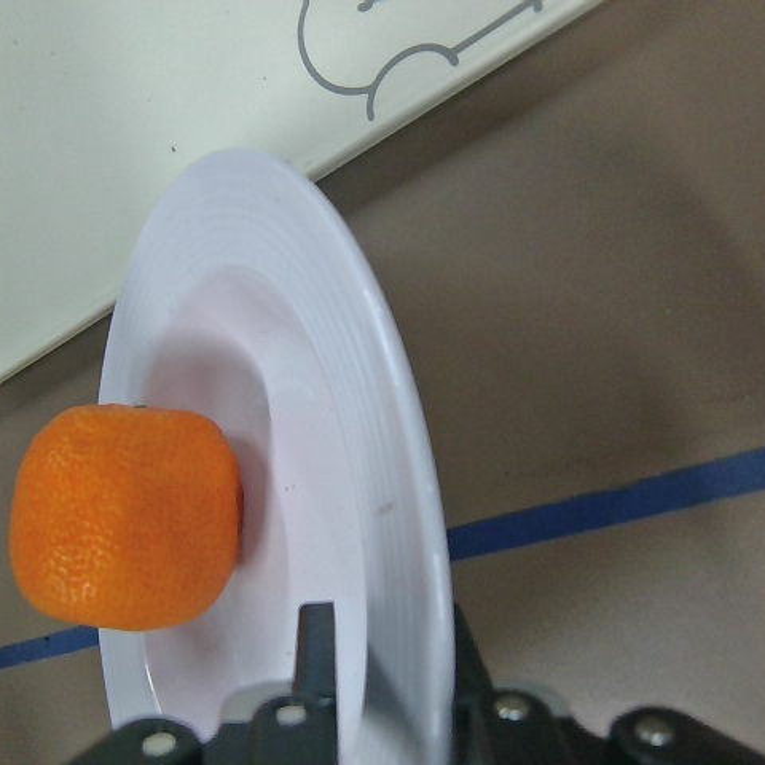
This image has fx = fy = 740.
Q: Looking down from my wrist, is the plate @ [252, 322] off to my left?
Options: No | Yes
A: Yes
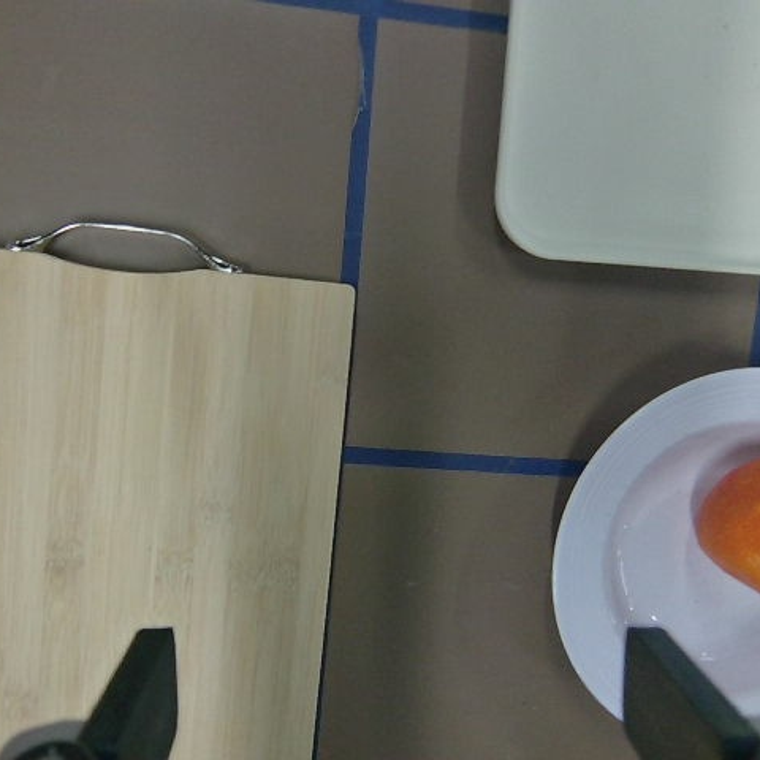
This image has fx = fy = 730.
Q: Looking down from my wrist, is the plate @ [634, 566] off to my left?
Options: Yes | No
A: No
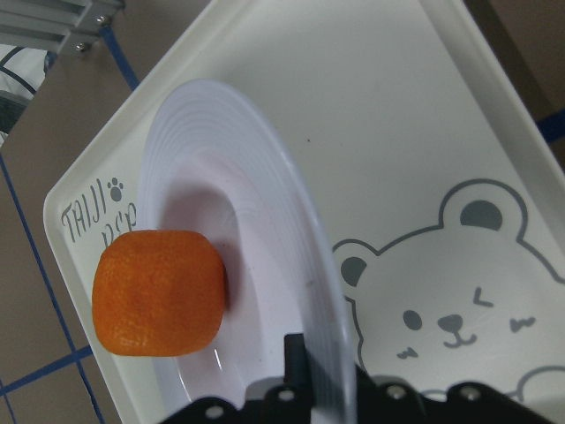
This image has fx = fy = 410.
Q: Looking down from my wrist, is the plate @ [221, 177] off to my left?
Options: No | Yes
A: Yes
